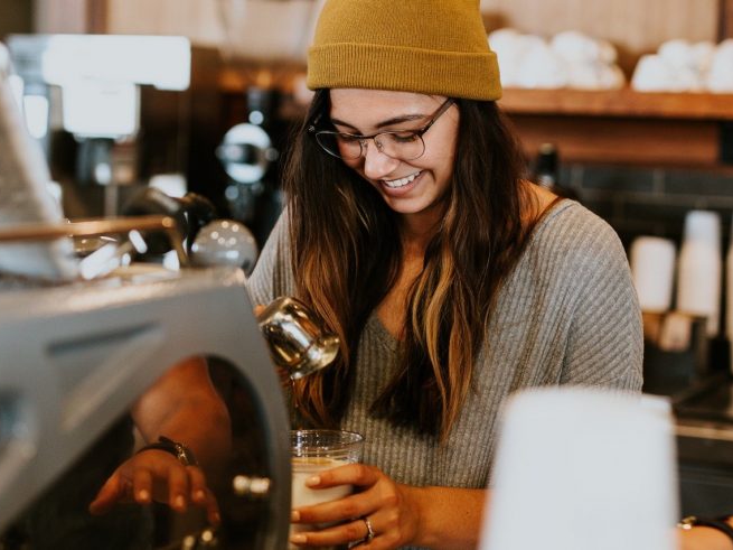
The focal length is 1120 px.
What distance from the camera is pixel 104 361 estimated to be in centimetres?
66

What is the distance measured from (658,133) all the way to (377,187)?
1786 mm

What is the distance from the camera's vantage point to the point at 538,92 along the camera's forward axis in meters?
2.89

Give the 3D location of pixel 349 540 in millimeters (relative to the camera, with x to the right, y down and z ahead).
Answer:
(-15, 244, 1036)

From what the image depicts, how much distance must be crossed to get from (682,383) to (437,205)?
143cm

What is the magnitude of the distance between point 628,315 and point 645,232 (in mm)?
1828

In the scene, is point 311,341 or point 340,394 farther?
point 340,394

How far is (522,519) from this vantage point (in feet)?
1.89

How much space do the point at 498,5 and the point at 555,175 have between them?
52 cm

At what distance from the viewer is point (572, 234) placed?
4.79 ft

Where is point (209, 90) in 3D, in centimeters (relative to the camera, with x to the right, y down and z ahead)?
(-46, -55, 333)

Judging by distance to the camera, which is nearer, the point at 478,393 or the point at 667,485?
the point at 667,485

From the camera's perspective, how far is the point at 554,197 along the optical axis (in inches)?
60.6

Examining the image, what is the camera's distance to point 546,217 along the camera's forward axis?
1.49 metres

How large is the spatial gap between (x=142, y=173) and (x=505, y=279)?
1912mm

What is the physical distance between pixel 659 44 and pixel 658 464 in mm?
2573

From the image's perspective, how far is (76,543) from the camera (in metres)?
0.93

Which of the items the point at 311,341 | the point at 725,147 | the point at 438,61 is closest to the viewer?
the point at 311,341

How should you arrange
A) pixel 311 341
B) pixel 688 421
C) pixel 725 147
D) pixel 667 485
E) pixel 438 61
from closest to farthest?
pixel 667 485
pixel 311 341
pixel 438 61
pixel 688 421
pixel 725 147

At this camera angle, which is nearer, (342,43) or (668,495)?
(668,495)

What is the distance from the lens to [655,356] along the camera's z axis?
9.07 feet

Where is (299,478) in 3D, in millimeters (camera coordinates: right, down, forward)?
(-61, 185, 1021)

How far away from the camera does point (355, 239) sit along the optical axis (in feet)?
5.14
